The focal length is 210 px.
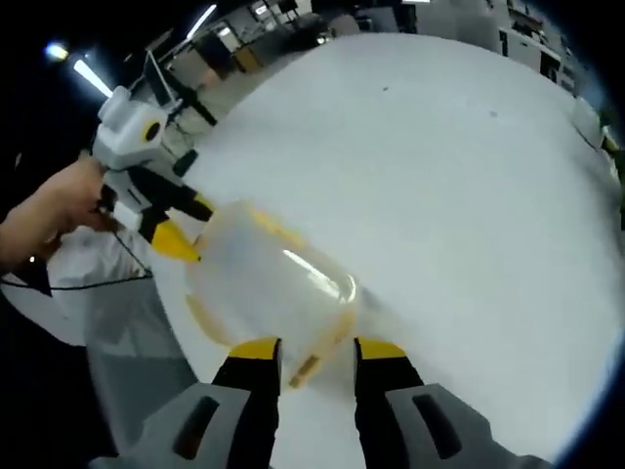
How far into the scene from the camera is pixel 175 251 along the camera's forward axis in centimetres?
15.2

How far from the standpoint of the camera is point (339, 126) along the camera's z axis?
30.0 cm

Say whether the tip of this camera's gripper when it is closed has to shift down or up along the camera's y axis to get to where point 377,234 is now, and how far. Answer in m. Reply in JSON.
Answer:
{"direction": "up", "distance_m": 0.062}

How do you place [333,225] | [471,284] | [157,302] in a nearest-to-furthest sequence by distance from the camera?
[471,284] → [333,225] → [157,302]

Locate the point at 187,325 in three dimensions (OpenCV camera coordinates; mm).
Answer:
(-204, 134, 261)

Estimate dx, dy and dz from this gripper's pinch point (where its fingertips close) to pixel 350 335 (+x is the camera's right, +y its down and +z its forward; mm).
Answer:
(21, 34, 53)

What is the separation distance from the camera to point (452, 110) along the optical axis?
233 millimetres

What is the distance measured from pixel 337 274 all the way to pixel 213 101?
4.343 meters

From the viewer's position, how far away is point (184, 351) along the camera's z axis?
0.245 metres

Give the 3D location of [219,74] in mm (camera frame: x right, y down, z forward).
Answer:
(-2397, -4111, 3455)

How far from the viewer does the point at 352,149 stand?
268 mm

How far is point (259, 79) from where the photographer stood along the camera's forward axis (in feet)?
8.780

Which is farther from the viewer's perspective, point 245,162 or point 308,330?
point 245,162

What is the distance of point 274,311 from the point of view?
0.709 ft

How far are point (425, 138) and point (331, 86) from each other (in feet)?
0.918

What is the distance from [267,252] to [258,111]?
16.09 inches

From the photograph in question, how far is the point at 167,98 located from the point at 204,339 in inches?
28.08

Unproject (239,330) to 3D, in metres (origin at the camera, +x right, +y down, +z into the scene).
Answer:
(-0.092, 0.109, 0.222)

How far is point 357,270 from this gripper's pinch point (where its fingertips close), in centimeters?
8.5

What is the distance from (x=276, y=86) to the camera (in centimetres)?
49.4

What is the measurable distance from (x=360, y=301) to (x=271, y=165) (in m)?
0.251

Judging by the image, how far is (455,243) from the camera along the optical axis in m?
0.173

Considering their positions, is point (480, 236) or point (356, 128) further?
point (356, 128)

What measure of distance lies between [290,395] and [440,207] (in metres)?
0.256

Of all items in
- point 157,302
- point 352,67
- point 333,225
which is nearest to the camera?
point 333,225

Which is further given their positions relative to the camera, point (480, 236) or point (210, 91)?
point (210, 91)

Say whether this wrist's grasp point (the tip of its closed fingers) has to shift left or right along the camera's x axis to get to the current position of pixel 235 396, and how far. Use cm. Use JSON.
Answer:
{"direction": "left", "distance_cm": 3.7}
